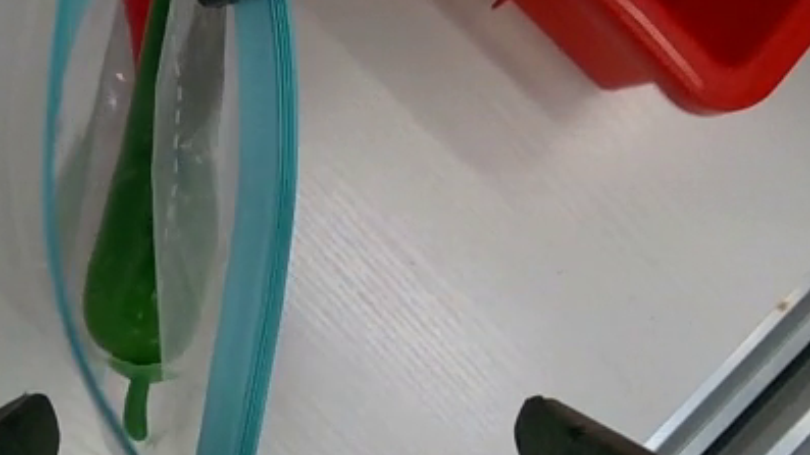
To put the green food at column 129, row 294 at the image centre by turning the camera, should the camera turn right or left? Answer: Left
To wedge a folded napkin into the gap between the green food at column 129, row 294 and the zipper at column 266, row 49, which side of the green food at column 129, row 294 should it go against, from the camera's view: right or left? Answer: Right
